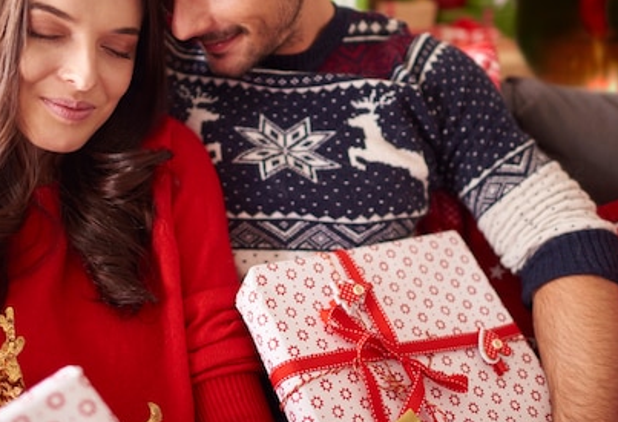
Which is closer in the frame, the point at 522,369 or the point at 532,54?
the point at 522,369

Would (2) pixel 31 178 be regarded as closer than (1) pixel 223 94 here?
Yes

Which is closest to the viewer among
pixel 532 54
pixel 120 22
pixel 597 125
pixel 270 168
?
pixel 120 22

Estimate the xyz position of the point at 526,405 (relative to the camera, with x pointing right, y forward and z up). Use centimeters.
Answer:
(35, 115, -31)

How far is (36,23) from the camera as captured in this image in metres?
0.98

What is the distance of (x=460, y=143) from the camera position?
4.51 feet

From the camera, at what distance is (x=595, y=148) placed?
1.52 m

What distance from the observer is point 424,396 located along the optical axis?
1.06 meters

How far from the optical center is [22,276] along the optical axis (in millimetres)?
1027

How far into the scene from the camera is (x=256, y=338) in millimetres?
1057

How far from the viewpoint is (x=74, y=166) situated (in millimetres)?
1180

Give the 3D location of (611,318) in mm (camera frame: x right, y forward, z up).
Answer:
(517, 1237, -183)

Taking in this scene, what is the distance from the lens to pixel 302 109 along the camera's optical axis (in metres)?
1.33

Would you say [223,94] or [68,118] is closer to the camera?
[68,118]

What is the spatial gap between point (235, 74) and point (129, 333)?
1.70 ft

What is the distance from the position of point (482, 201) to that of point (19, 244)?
2.73 feet

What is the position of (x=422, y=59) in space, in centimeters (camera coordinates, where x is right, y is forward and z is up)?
(22, 138, 30)

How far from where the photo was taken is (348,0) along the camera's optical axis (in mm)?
2426

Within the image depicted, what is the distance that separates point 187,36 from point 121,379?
1.94 ft

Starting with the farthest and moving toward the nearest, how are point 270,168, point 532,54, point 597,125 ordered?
point 532,54
point 597,125
point 270,168

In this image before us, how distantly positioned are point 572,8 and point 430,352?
12.5 feet

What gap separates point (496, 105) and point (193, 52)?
604 millimetres

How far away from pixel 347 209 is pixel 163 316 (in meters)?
0.39
